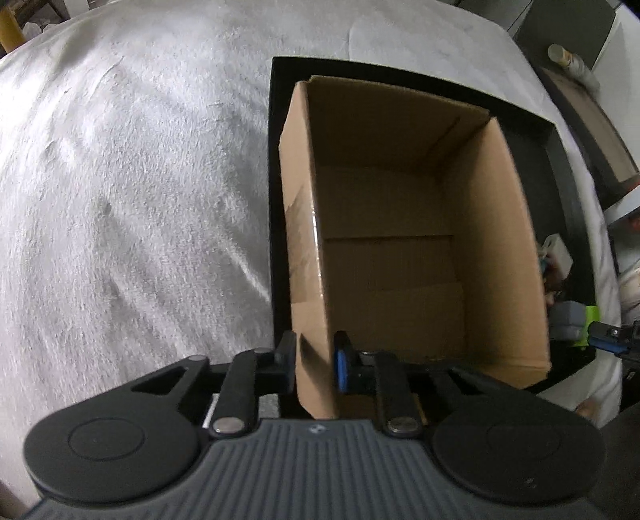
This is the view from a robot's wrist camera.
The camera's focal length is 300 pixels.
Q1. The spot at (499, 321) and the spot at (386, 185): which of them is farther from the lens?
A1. the spot at (386, 185)

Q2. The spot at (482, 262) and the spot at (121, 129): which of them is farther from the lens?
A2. the spot at (121, 129)

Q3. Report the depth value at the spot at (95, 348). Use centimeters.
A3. 19.1 cm

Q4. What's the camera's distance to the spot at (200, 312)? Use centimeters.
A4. 21.0 cm

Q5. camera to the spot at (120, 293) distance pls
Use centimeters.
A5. 20.3 cm

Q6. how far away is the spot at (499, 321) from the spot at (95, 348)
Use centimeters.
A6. 32.1 cm

